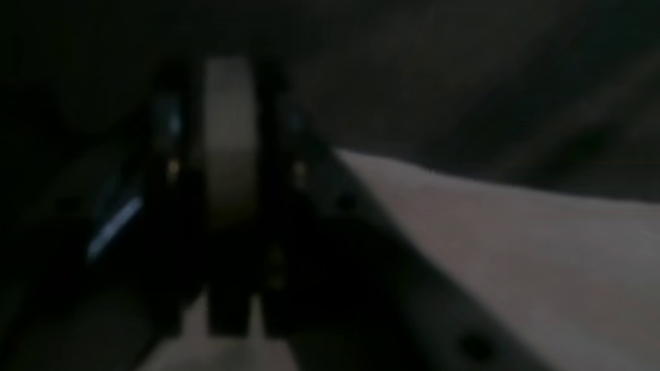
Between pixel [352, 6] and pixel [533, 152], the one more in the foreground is pixel [352, 6].
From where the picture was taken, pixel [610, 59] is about 26 cm away.
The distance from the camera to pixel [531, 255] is 26 cm.
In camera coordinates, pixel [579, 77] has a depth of 25 cm.
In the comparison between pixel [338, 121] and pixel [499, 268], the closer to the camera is pixel [338, 121].
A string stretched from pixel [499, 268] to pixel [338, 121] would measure 8 cm.
